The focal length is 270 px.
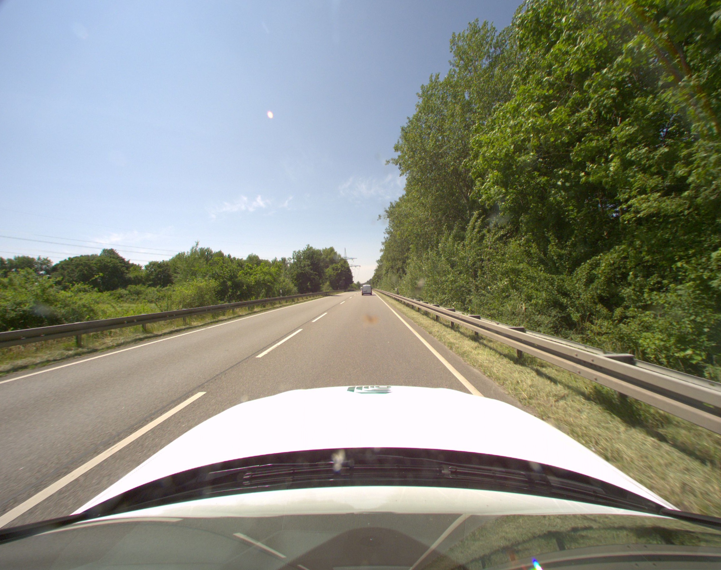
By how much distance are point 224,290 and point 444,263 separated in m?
17.8

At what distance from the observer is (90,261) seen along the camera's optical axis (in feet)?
251

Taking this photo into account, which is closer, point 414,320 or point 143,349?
point 143,349

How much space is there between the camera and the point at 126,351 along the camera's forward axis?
6687 millimetres

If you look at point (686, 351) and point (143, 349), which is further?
point (143, 349)

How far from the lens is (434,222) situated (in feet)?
68.2

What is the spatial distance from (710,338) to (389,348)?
19.6ft

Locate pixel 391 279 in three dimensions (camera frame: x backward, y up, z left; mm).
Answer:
(-49490, 785, -4756)

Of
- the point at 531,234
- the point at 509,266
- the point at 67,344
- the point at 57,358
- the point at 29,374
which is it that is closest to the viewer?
the point at 29,374

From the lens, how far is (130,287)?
74.7 metres

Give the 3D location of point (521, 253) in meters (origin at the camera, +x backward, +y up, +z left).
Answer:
(-10.30, 1.11, -5.95)

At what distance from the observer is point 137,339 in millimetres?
7937

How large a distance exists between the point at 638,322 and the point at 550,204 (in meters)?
4.62

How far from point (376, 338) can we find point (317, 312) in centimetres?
875

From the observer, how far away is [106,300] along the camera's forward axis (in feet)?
39.0

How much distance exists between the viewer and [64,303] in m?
10.2

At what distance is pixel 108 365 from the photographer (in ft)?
18.1

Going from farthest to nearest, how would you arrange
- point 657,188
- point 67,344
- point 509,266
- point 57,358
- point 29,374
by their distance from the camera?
point 509,266 → point 67,344 → point 57,358 → point 657,188 → point 29,374

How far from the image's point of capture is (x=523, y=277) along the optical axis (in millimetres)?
10607

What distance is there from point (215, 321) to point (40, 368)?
685 centimetres

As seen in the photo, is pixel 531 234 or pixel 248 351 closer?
pixel 248 351

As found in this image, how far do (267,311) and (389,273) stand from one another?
1430 inches

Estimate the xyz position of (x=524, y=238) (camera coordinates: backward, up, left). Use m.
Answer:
(-10.85, 1.79, -6.38)
